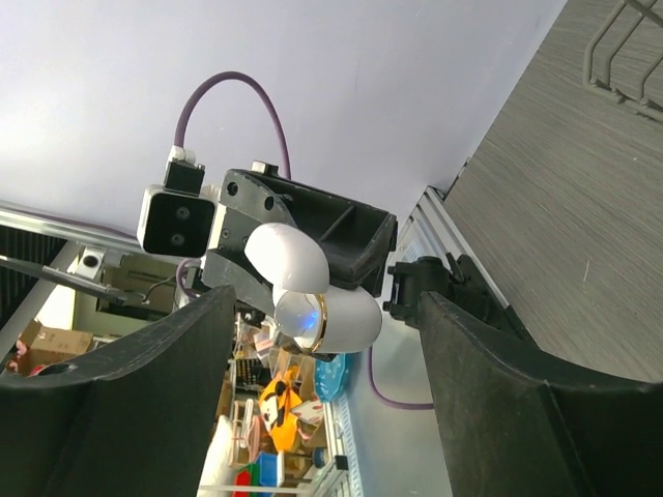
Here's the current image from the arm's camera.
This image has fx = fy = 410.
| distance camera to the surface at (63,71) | 60.7 centimeters. |
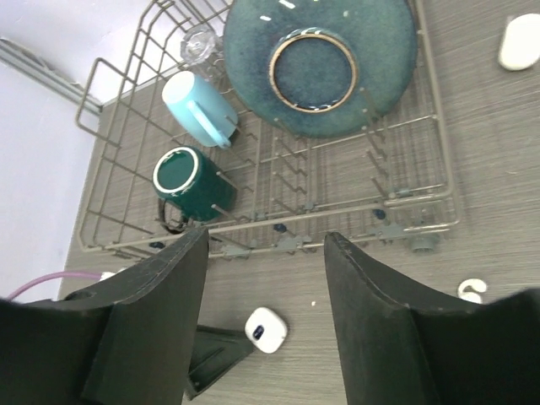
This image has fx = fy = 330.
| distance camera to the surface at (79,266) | 68.5 centimeters. |
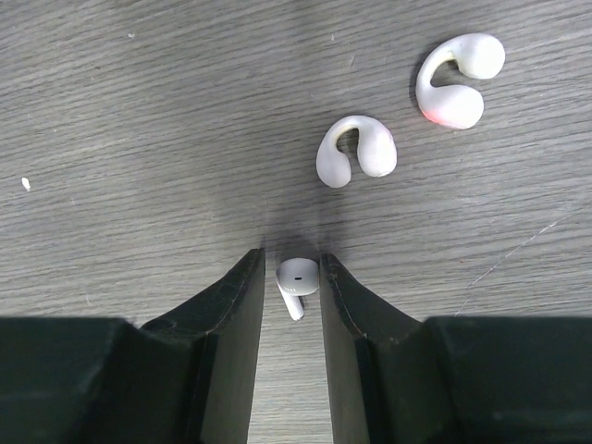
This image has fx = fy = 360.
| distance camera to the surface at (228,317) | 8.1 centimeters. |
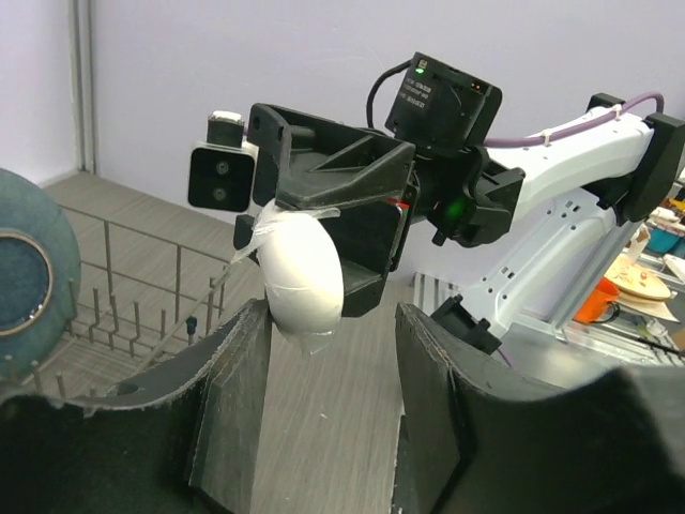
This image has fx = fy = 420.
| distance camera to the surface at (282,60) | 71.6 centimeters. |
